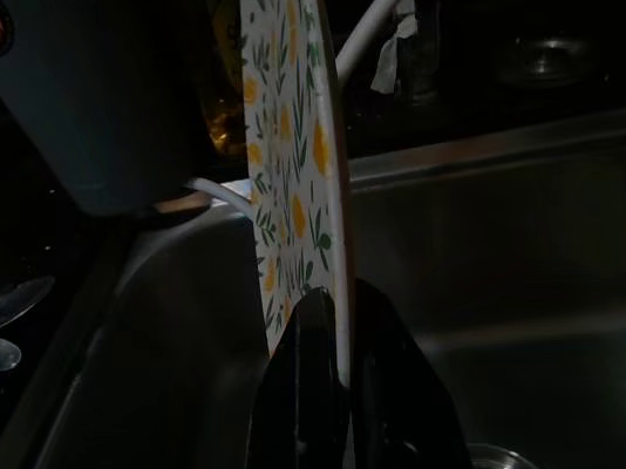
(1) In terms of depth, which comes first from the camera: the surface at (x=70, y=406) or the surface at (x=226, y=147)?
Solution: surface at (x=70, y=406)
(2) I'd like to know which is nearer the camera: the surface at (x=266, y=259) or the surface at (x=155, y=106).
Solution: surface at (x=266, y=259)
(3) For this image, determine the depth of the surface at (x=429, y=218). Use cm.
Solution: 36.9
